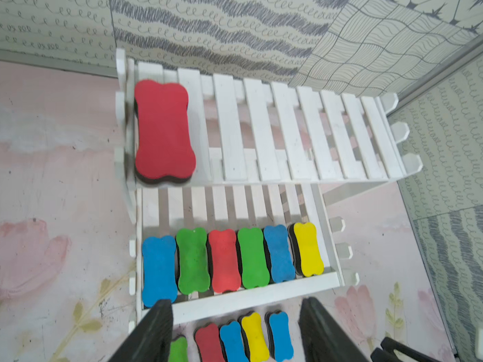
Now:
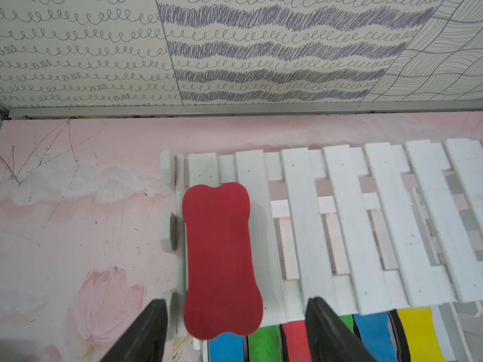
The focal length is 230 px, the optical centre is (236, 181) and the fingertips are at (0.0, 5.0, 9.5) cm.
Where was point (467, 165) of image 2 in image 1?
[332, 108]
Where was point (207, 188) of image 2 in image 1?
[155, 83]
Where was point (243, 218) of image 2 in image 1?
[182, 107]
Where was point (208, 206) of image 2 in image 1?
[155, 94]
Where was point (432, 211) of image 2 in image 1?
[309, 129]
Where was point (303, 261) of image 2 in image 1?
[225, 148]
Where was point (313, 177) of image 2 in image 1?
[236, 97]
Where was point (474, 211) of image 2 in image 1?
[333, 134]
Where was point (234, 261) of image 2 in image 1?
[175, 133]
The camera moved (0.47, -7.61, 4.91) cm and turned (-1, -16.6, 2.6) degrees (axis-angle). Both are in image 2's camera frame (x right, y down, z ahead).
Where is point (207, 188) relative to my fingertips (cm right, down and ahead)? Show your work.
In image 1: (155, 83)
Lens distortion: small, but non-square pixels can throw off triangulation
Depth by eye ≈ 12.8 cm
Right of the camera = (x − centre x) × depth ÷ focal length = (207 − 236) × 12.8 ÷ 230 = -1.6 cm
Down from the camera = (y − centre y) × depth ÷ focal length = (188 − 181) × 12.8 ÷ 230 = 0.4 cm
From the fingertips = (right, down, depth) − fingertips = (-1.6, 0.4, 12.8) − (0.0, 5.0, 9.5) = (-1.6, -4.6, 3.3) cm
Is that point where the fingertips would close? no
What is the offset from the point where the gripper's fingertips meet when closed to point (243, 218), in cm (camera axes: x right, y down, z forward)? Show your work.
In image 1: (182, 107)
Lens distortion: small
With the camera's turn undone = (182, 107) rotated by (1, 16.6, -2.6) degrees = (246, 106)
Parallax in y = 106 − 218 = -112 px
Pixels from centre = 106 − 181 = -75 px
Depth = (focal length × move down − pixels from centre × move ahead) ÷ parallax = (230 × (-7.61) − (-75) × 4.91) ÷ (-112) = (-1750.3 − (-368.25)) ÷ (-112) = -1382.05 ÷ (-112) = 12.3 cm
Right of the camera = (x − centre x) × depth ÷ focal length = (243 − 236) × 12.3 ÷ 230 = 0.4 cm
Down from the camera = (y − centre y) × depth ÷ focal length = (218 − 181) × 12.3 ÷ 230 = 2.0 cm
From the fingertips = (right, down, depth) − fingertips = (0.4, 2.0, 12.3) − (0.0, 5.0, 9.5) = (0.4, -3.0, 2.8) cm
Is that point where the fingertips would close? no
